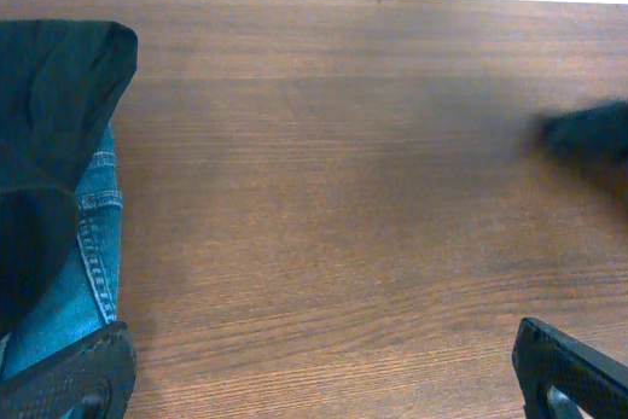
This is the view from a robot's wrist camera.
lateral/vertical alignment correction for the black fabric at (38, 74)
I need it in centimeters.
left 20.0 cm, up 3.4 cm
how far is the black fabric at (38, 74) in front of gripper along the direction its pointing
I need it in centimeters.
approx. 20.9 cm
